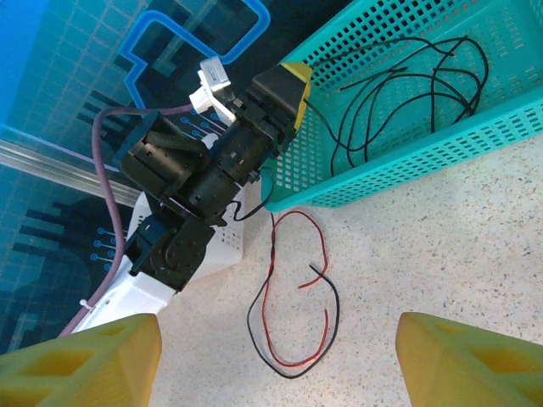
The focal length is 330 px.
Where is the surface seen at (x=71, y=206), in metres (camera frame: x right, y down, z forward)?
(-0.521, -0.001, 0.854)

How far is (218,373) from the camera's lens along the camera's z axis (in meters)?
0.54

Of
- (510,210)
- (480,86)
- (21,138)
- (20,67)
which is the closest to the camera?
(510,210)

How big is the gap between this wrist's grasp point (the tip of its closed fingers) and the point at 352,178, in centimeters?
25.9

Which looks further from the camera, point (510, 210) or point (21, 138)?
point (21, 138)

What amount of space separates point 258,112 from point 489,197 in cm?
24.9

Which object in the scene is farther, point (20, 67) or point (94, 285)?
point (94, 285)

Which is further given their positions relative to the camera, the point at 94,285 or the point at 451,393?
the point at 94,285

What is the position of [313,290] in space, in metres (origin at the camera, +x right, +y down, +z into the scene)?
(0.056, 0.115, 0.456)

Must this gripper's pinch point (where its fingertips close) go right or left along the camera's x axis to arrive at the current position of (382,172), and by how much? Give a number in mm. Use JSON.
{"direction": "right", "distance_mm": 115}

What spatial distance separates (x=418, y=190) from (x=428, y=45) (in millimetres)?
205

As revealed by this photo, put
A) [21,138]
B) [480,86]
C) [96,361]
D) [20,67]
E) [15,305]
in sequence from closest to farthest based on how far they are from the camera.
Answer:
[96,361], [480,86], [20,67], [15,305], [21,138]

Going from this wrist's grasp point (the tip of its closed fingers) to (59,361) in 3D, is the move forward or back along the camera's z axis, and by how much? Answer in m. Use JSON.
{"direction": "back", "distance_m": 0.021}

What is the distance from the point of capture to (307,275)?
0.47 meters

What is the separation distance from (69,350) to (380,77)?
515mm

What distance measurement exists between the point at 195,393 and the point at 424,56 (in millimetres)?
638

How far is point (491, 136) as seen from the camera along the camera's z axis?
30.4cm

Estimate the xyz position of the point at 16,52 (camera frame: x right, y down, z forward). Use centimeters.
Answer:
(-43.9, -26.4, 56.4)

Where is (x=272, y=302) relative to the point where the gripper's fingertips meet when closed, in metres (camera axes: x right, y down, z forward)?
(-0.001, 0.111, 0.413)

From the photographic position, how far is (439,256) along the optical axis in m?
0.35

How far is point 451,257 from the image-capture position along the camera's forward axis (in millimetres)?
339

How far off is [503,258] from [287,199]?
224mm

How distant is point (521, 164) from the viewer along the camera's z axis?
320 mm

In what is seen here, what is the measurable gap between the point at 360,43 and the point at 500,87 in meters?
0.20

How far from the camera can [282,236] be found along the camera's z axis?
54.0 centimetres

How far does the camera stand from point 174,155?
0.31m

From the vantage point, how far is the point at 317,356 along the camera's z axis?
0.42m
